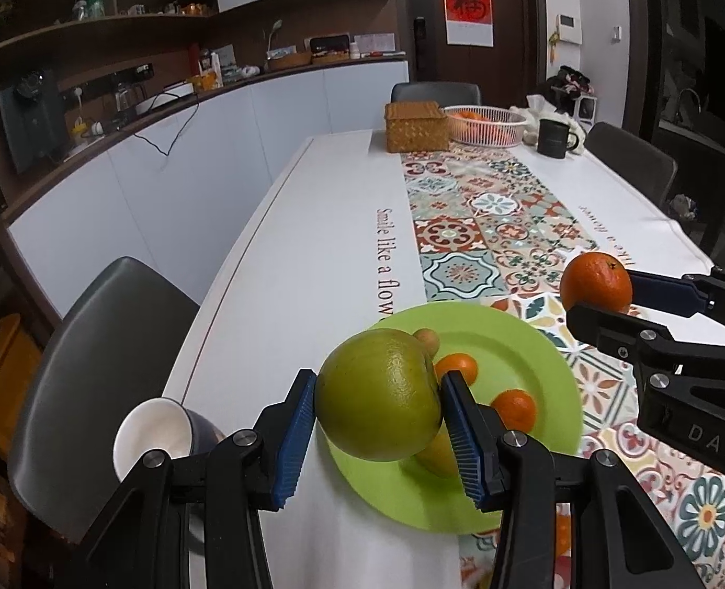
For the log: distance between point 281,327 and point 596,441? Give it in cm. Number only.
34.4
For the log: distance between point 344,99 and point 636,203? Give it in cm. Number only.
156.5
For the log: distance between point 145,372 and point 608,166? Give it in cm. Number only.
110.8
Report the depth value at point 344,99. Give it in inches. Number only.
61.7
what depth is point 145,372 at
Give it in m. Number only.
0.325
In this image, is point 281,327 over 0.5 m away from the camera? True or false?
False.
